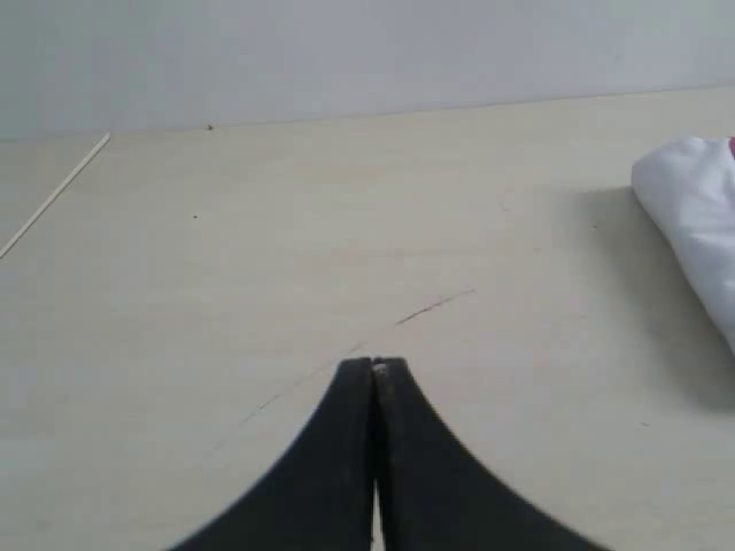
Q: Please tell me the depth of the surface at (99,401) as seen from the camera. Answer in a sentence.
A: The distance between the lens and the surface at (99,401) is 13.9 inches.
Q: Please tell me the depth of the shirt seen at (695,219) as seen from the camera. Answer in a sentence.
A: The distance between the lens and the shirt seen at (695,219) is 15.9 inches.
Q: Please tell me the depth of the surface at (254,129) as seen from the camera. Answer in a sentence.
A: The distance between the lens and the surface at (254,129) is 27.0 inches.
